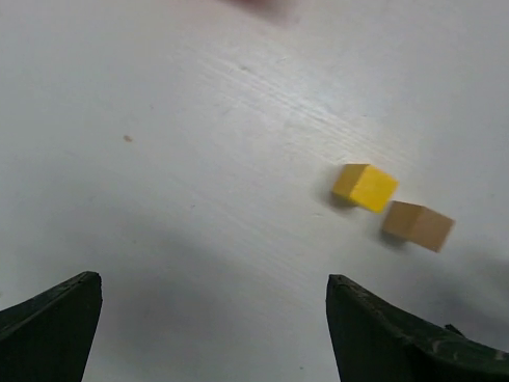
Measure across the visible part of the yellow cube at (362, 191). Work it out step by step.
True size: about 2.8 cm
Edge pixels: (356, 206), (373, 166)
Size in pixels = sqrt((373 - 356)^2 + (206 - 166)^2) = 43 px
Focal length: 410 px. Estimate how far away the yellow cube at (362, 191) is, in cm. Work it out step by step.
Distance from the camera = focal length * true size / size in pixels = 410 * 2.8 / 43 = 26.7 cm
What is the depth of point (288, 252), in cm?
32.2
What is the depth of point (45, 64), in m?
0.30
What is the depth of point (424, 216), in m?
0.27
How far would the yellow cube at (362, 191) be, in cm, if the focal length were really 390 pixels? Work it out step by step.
Distance from the camera = focal length * true size / size in pixels = 390 * 2.8 / 43 = 25.4 cm
